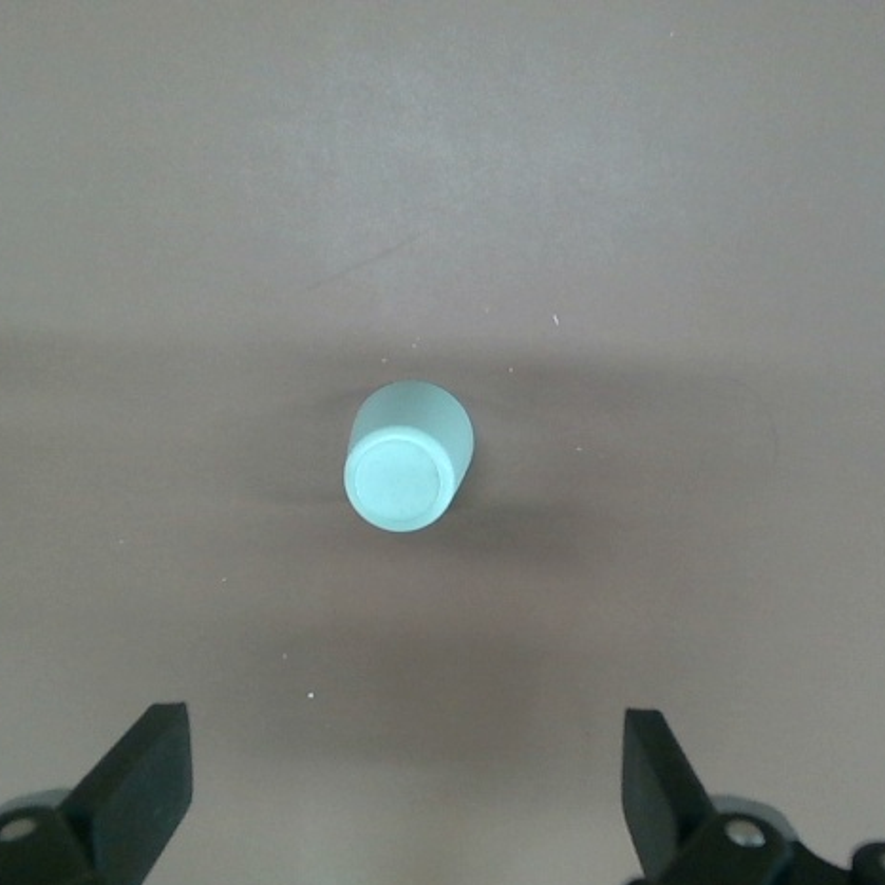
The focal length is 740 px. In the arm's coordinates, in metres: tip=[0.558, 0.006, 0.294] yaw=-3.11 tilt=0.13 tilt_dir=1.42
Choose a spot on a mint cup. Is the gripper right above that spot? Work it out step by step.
Mint cup: at (407, 458)
Where the gripper would land: (446, 474)
Offset right in the image ~ -0.019 m
Offset up in the image ~ 0.009 m
Image right, in the arm's axes = (cos(yaw), sin(yaw)) = (cos(-3.11), sin(-3.11)) = (-1.000, -0.032)
Image up, in the arm's axes = (-sin(yaw), cos(yaw)) = (0.032, -1.000)
Move = offset right * image right + offset up * image up = -0.019 * (-1.000, -0.032) + 0.009 * (0.032, -1.000) = (0.019, -0.008) m
Goal = tip + move = (0.558, 0.006) + (0.019, -0.008) = (0.577, -0.002) m
Distance to move = sqrt(0.019**2 + (-0.008)**2) = 0.021 m
Lined up (within 0.02 m)? 0.021 >= 0.02, so no
